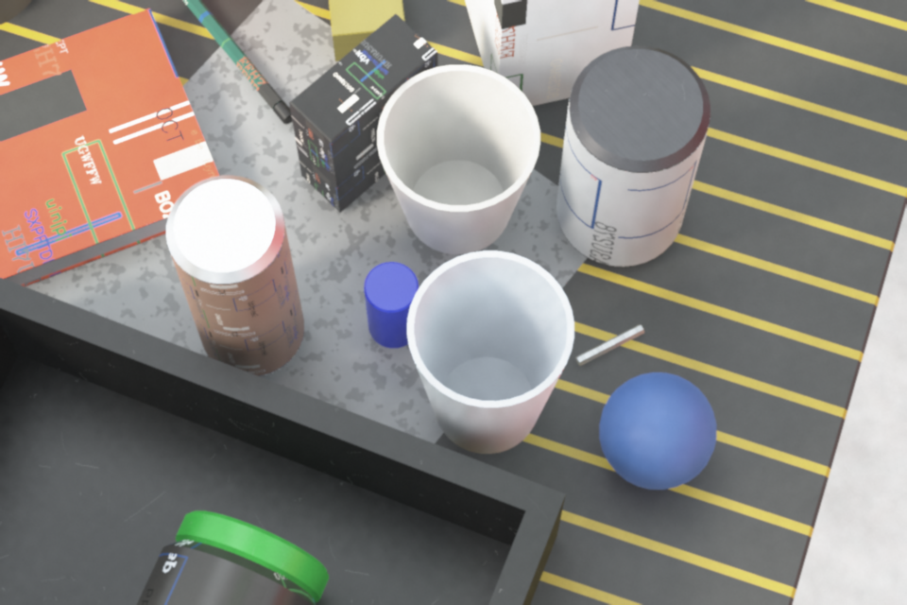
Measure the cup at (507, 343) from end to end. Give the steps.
True size ~ 7.4 cm
Edges: (420, 377), (573, 318)
Size in the image = sqrt((573 - 420)**2 + (377 - 318)**2) = 164 px
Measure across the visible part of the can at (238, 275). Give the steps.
True size ~ 5.1 cm
Edges: (185, 294), (291, 258)
Size in the image = sqrt((291 - 185)**2 + (294 - 258)**2) = 112 px
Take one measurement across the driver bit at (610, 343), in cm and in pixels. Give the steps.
True size ~ 3.8 cm
Edges: (577, 361), (643, 327)
Size in the image = sqrt((643 - 577)**2 + (361 - 327)**2) = 74 px
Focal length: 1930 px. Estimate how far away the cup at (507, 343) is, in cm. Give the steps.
Distance from the camera = focal length * true size / size in the image = 1930 * 7.4 / 164 = 87.1 cm
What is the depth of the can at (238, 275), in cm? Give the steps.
Distance from the camera = focal length * true size / size in the image = 1930 * 5.1 / 112 = 87.9 cm
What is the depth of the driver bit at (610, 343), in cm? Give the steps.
Distance from the camera = focal length * true size / size in the image = 1930 * 3.8 / 74 = 99.1 cm
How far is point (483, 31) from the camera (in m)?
1.009
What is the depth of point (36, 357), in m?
0.966
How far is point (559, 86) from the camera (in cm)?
101.6
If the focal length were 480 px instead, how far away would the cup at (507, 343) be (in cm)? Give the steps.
Distance from the camera = focal length * true size / size in the image = 480 * 7.4 / 164 = 21.7 cm
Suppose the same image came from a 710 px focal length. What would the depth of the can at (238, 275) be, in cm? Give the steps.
Distance from the camera = focal length * true size / size in the image = 710 * 5.1 / 112 = 32.3 cm
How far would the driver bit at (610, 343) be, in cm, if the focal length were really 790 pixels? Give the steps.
Distance from the camera = focal length * true size / size in the image = 790 * 3.8 / 74 = 40.6 cm
